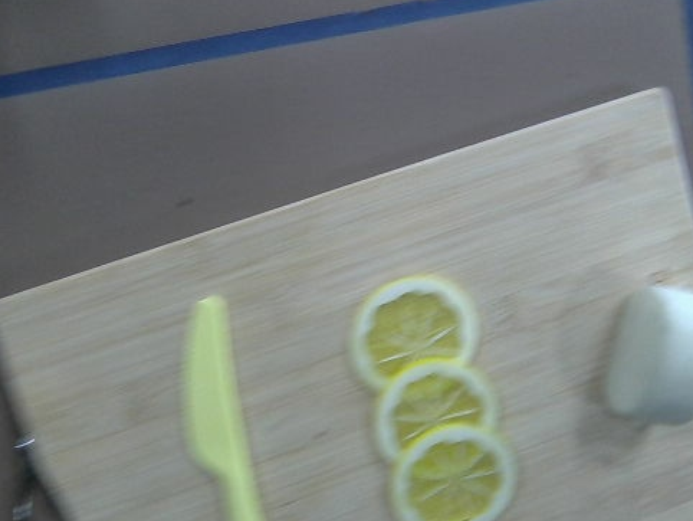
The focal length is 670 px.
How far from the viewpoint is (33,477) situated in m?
0.311

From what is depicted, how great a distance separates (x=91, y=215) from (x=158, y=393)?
0.089m

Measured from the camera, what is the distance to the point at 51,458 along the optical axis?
30.7 cm

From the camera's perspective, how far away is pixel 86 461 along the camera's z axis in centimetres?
30.8

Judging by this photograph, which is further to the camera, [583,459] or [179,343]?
[583,459]

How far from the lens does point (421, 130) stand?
1.088 feet

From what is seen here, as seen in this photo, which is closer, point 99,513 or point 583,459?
point 99,513

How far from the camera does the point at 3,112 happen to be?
0.313 m

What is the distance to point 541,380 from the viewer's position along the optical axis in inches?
12.83

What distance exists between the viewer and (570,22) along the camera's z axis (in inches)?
13.27

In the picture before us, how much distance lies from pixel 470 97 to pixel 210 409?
197 mm

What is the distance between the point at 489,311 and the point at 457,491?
0.089m

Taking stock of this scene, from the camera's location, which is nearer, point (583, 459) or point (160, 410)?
point (160, 410)

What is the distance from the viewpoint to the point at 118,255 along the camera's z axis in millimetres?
318

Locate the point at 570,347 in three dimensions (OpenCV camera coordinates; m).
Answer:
(0.110, 0.043, 0.326)

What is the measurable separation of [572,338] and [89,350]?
0.230m

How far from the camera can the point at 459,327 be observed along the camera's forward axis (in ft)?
1.049

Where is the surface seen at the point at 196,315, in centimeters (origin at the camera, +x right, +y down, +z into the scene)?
(-7.0, 2.6, 31.1)

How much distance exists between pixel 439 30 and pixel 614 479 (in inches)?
9.51

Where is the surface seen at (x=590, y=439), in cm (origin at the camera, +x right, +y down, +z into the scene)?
(12.3, 9.0, 33.0)

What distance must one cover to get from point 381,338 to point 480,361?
5.0 cm
